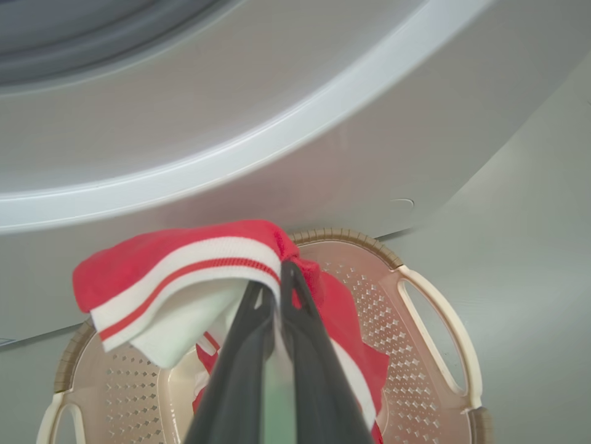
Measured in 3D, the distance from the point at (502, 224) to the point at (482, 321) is 0.155 metres.
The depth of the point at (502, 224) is 0.456 metres.
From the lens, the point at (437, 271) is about 0.398 metres away.
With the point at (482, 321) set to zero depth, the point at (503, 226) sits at 0.069 metres.
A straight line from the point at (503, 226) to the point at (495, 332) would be 0.157 metres long.
